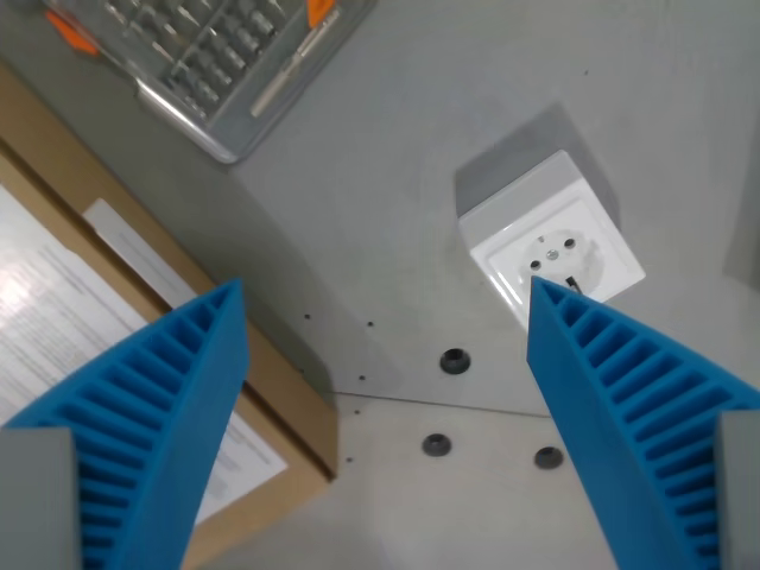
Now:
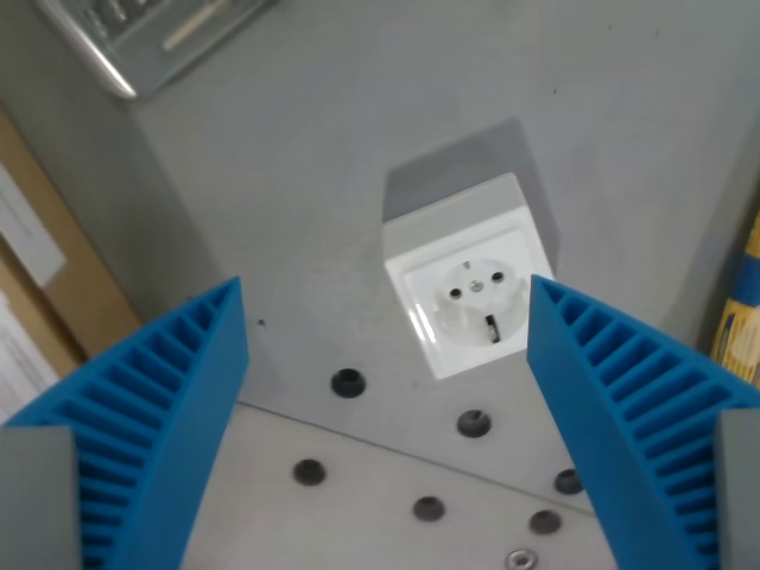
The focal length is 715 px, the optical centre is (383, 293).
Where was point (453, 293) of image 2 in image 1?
[533, 265]
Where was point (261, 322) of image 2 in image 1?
[370, 324]
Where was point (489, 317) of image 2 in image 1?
[569, 279]
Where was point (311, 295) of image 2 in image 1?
[408, 292]
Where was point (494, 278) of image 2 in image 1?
[567, 245]
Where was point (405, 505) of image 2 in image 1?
[526, 459]
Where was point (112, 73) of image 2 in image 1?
[214, 145]
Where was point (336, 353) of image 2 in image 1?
[439, 337]
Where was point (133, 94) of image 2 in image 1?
[232, 159]
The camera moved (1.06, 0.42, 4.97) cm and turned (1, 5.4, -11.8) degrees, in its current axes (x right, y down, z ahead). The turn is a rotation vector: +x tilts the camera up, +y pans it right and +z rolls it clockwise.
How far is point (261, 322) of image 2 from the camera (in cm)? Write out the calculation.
In image 1: (370, 324)
Lens distortion: small
Corrected for the turn = (370, 324) rotated by (-1, -5.4, 11.8) degrees = (295, 326)
Disparity in x = 295 - 261 = 34 px
Pixels from centre = 295 - 383 = -88 px
Depth = (focal length × move right - pixels from centre × move ahead) / disparity = (715 × 1.06 - (-88) × 4.97) / 34 = (757.9 - (-437.36)) / 34 = 1195.26 / 34 = 35.2 cm
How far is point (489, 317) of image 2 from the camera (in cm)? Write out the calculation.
In image 1: (569, 279)
Lens distortion: small
Corrected for the turn = (569, 279) rotated by (-1, -5.4, 11.8) degrees = (497, 322)
Disparity in x = 497 - 489 = 8 px, too small to triangulate
Estimated depth ≈ 31.2 cm
